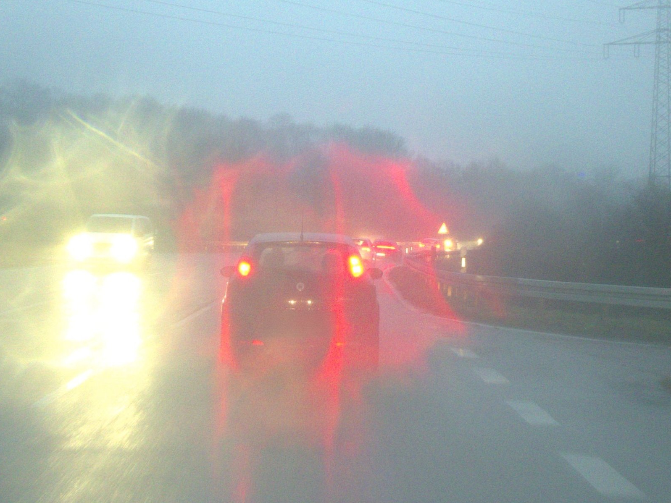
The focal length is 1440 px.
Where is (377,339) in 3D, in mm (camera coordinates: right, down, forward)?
(399, 836, 13680)

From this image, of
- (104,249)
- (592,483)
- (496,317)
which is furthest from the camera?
(104,249)

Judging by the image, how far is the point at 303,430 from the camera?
1367 centimetres

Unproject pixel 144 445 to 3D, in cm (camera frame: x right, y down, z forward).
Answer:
(-130, 132, 981)

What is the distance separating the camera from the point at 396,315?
13.7m

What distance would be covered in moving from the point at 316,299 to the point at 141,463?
4823 millimetres

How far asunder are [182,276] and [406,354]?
2.23m

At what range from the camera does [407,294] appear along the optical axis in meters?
13.6

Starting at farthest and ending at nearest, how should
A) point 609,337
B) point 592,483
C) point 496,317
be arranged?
point 496,317 > point 609,337 > point 592,483

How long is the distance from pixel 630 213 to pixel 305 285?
19.2 meters

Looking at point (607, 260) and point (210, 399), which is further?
point (607, 260)

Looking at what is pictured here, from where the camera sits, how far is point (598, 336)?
23.0 meters

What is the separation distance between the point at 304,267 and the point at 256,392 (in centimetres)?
127

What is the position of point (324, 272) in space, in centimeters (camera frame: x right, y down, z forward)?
(-10, 20, 1374)

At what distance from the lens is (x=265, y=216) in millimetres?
13851

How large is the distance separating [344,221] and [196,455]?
471cm

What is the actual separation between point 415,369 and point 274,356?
4.41 ft

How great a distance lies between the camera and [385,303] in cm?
1371

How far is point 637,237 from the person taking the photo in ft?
103

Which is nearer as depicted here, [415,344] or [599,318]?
[415,344]

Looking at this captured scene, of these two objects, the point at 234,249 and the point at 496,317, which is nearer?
the point at 234,249

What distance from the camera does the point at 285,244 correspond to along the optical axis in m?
13.7

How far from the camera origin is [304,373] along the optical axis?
44.8ft
